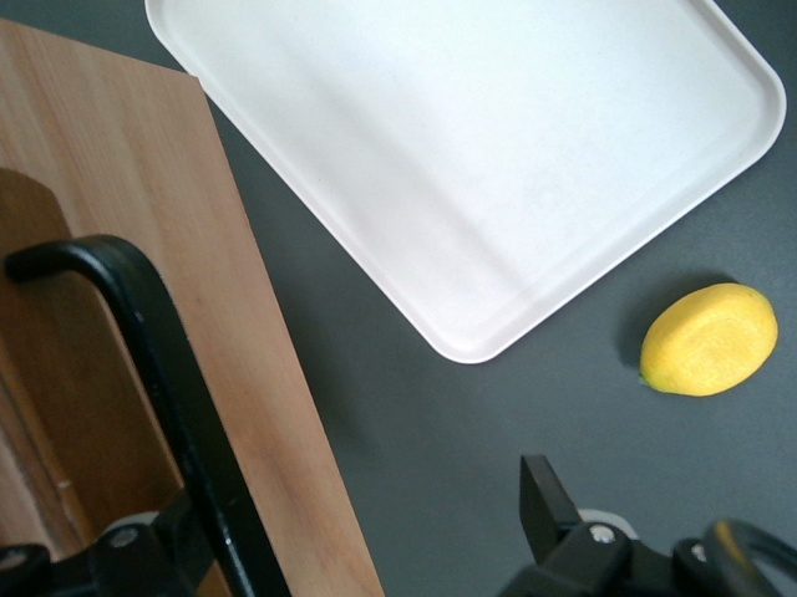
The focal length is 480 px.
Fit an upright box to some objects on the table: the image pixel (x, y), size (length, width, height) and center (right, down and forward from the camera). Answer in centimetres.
- yellow lemon: [712, 338], [7.9, 5.9, 4.0], [19.3, 2.4, 30.2] cm

